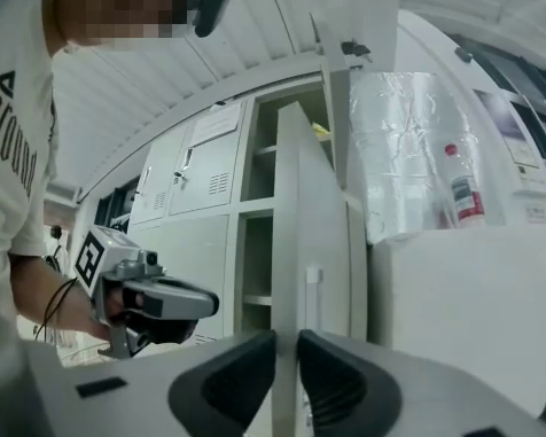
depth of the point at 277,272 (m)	0.112
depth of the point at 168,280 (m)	0.206
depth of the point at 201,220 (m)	0.482
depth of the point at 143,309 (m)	0.151
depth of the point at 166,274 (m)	0.474
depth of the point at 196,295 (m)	0.166
